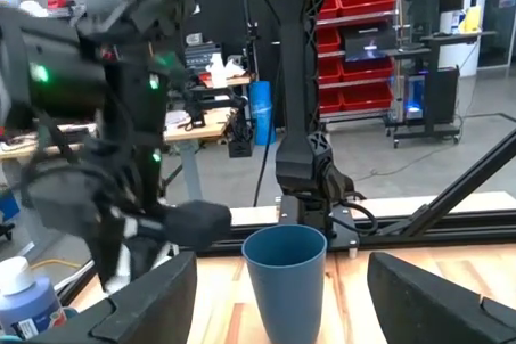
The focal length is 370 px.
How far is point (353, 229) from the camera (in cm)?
57.0
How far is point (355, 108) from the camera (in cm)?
397.2
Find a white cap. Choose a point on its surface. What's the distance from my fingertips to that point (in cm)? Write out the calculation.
Where the fingertips would meet: at (285, 271), depth ≈ 11.0 cm
White cap: at (14, 278), depth ≈ 31.1 cm
Forward = object depth − fingertip depth = 31.1 − 11.0 = 20.1 cm
Right of the fingertips ≈ -21.2 cm
Down from the fingertips ≈ 4.2 cm
Straight-line distance = √(forward² + right² + down²) = √(20.1² + (-21.2)² + 4.2²) = 29.5 cm
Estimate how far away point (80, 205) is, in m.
0.250
